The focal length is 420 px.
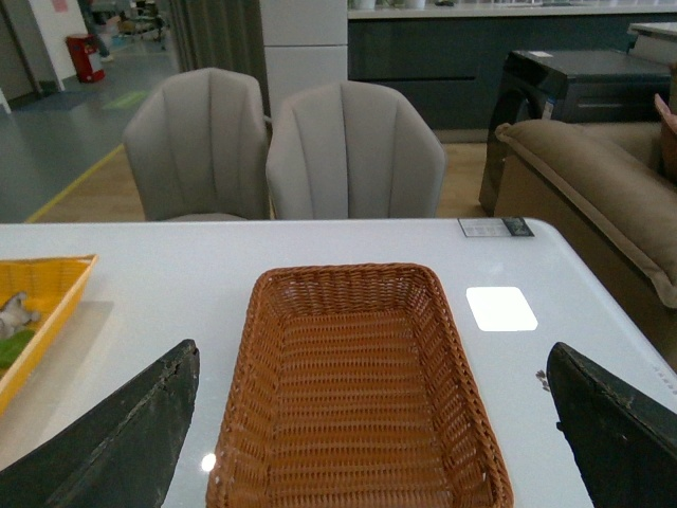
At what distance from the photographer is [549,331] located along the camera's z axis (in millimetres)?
589

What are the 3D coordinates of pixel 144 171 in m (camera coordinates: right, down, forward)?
(-0.625, -0.279, 1.349)

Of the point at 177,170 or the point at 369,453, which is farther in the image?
the point at 177,170

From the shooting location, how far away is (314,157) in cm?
111.0

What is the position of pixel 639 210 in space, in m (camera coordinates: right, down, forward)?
(0.729, -0.118, 1.010)

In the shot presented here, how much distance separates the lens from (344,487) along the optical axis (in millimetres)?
390

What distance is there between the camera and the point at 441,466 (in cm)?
40.4

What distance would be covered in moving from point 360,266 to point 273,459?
27.0 cm

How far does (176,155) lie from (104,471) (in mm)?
1472

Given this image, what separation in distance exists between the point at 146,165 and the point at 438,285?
3.758 feet

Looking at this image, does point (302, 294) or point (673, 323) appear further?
point (673, 323)

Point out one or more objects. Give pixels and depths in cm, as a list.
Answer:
- tan sofa (592,185): 116.0 cm

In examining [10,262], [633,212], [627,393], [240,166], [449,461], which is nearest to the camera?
[627,393]

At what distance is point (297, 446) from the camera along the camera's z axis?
42.5 centimetres

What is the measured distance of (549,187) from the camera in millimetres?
1378

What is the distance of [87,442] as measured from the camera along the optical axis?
0.07 metres

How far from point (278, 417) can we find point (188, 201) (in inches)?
46.29

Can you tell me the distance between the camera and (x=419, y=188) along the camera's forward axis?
1.09m
